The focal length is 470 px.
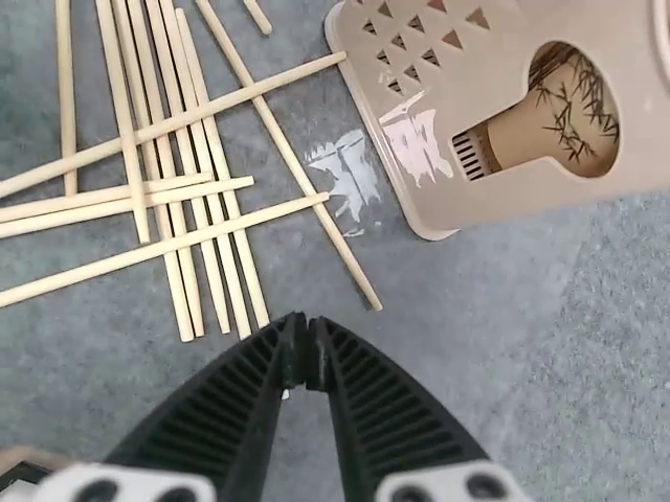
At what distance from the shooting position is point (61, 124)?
203 mm

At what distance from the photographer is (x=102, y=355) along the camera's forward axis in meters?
0.203

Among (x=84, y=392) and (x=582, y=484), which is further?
(x=582, y=484)

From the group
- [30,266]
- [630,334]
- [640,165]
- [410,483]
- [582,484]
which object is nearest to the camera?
[410,483]

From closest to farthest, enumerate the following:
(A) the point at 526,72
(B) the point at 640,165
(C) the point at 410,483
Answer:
(C) the point at 410,483 < (B) the point at 640,165 < (A) the point at 526,72

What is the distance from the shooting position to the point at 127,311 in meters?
0.209

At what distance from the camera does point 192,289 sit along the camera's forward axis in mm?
217

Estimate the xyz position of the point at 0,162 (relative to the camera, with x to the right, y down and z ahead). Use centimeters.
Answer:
(-14.3, -3.7, 19.5)

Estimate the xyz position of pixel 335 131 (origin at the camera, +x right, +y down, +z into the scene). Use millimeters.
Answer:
(-6, -66, 260)

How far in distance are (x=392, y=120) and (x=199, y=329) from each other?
5.65 inches

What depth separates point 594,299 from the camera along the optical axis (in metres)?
0.331

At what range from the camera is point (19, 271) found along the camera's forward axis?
19.4 centimetres

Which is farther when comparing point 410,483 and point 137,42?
point 137,42

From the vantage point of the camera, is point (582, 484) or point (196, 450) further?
point (582, 484)

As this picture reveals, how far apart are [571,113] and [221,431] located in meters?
0.153

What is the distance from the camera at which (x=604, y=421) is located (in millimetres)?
323

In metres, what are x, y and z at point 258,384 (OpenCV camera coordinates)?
(-0.020, 0.030, 0.106)

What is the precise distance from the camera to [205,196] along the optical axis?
22.5cm

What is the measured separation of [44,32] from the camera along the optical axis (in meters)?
0.207

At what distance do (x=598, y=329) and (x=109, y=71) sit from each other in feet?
1.094

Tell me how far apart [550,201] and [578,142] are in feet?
0.088

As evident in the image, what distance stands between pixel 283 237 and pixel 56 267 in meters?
0.100

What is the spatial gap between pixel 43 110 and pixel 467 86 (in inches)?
7.12
